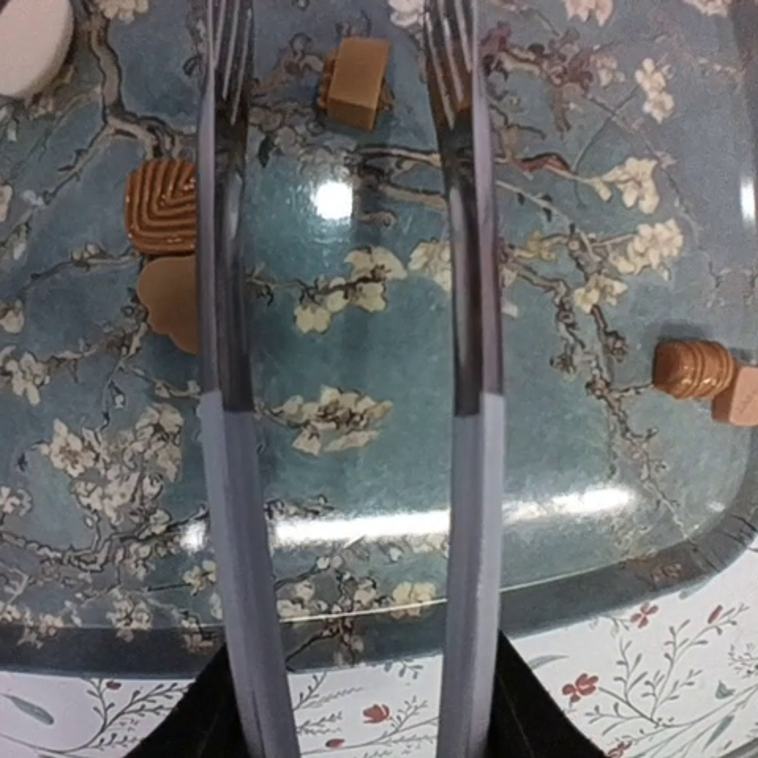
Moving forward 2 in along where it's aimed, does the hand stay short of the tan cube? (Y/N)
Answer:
Y
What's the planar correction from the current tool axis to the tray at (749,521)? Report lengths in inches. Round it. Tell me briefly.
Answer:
Move 7 in right and 2 in down.
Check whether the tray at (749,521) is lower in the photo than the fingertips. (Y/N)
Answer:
N.
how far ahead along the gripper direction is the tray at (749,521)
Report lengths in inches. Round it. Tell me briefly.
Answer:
Close to 3 in.
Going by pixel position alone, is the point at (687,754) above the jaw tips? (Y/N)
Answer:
N.
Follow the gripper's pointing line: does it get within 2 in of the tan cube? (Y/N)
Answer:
N
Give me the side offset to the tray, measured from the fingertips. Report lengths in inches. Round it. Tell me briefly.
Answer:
Looks like 7 in right.
